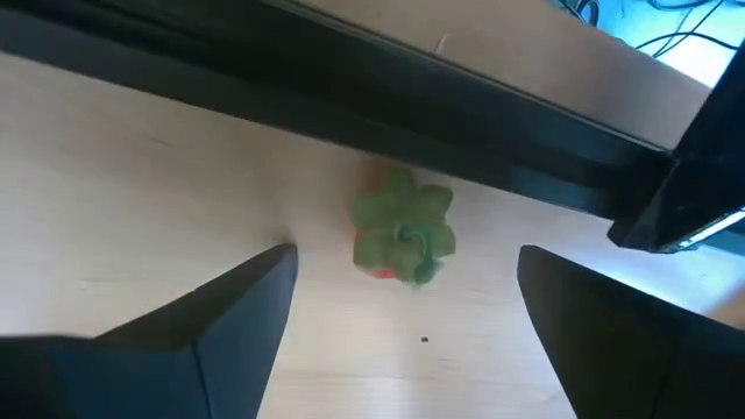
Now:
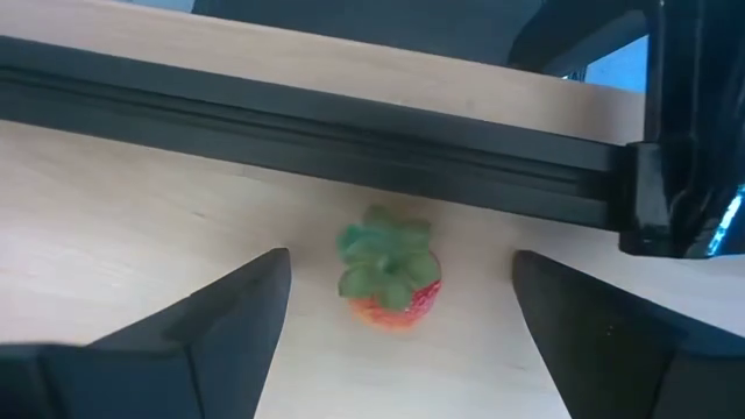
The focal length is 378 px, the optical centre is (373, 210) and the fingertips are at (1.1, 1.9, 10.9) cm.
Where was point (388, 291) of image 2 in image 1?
[404, 261]
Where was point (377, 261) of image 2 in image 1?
[394, 228]
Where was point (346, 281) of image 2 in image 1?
[361, 247]
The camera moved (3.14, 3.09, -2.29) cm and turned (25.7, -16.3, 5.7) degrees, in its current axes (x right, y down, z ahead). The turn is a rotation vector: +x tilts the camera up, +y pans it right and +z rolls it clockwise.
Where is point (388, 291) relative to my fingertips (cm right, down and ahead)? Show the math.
Same point in image 1: (404, 261)
Lens distortion: small
With the camera's turn undone = (404, 261) rotated by (-25.7, 16.3, -5.7) degrees = (554, 462)
Shift in y = 462 - 291 = 171 px
Pixels from centre = 462 - 210 = 252 px
Depth = (focal length · move down - pixels from centre · move ahead) / shift = (378 · 3.09 - 252 · (-2.29)) / 171 = (1168.02 - (-577.08)) / 171 = 1745.1 / 171 = 10.2 cm
Right of the camera = (x - centre x) · depth / focal length = (388 - 373) · 10.2 / 378 = 0.4 cm
Down from the camera = (y - centre y) · depth / focal length = (291 - 210) · 10.2 / 378 = 2.2 cm
From the fingertips = (right, down, depth) - fingertips = (0.4, 2.2, 10.2) - (1.1, 1.9, 10.9) = (-0.7, 0.3, -0.7) cm
Would the fingertips close on that exact spot? yes
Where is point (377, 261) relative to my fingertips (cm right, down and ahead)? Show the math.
Same point in image 1: (394, 228)
Lens distortion: small
With the camera's turn undone = (394, 228) rotated by (-25.7, 16.3, -5.7) degrees = (532, 414)
Shift in x = 532 - 377 = 155 px
Pixels from centre = 532 - 373 = 159 px
Depth = (focal length · move right - pixels from centre · move ahead) / shift = (378 · 3.14 - 159 · (-2.29)) / 155 = (1186.92 - (-364.11)) / 155 = 1551.03 / 155 = 10.0 cm
Right of the camera = (x - centre x) · depth / focal length = (377 - 373) · 10.0 / 378 = 0.1 cm
Down from the camera = (y - centre y) · depth / focal length = (261 - 210) · 10.0 / 378 = 1.3 cm
From the fingertips = (right, down, depth) - fingertips = (0.1, 1.3, 10.0) - (1.1, 1.9, 10.9) = (-1.0, -0.6, -0.9) cm
Would the fingertips close on that exact spot? yes
